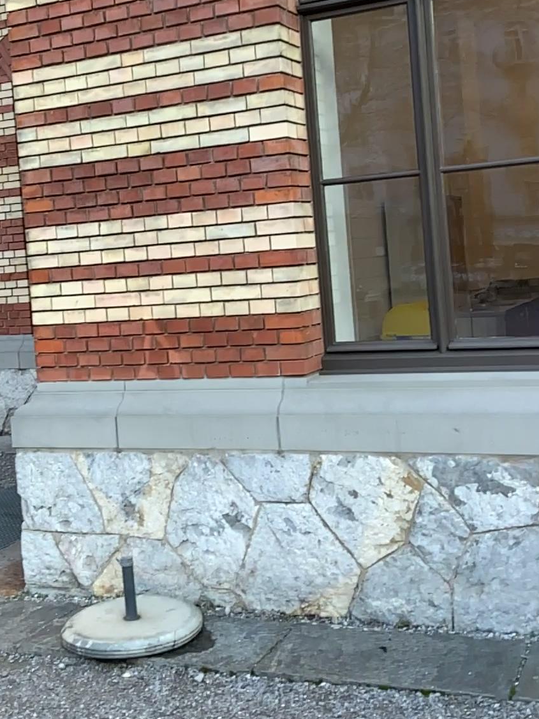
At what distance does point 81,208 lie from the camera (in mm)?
4834

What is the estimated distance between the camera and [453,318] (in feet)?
15.1

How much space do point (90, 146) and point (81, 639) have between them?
87.5 inches

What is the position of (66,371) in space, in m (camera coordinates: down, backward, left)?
(0.06, -4.98, 1.00)

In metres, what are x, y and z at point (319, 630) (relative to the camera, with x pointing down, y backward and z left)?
(1.10, -4.28, -0.20)

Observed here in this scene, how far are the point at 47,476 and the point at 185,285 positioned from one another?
1.20 m

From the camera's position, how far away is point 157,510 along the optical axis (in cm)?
476

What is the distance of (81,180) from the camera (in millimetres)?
4820

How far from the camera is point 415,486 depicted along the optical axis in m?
4.24

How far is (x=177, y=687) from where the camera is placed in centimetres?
386

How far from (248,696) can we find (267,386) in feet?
4.36

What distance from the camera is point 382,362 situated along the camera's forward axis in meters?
4.39

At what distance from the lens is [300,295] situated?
4.54 m

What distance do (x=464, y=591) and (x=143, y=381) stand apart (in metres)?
1.71

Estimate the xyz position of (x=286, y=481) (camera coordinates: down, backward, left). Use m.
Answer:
(0.52, -4.46, -0.07)

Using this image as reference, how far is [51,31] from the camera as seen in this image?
15.8 ft
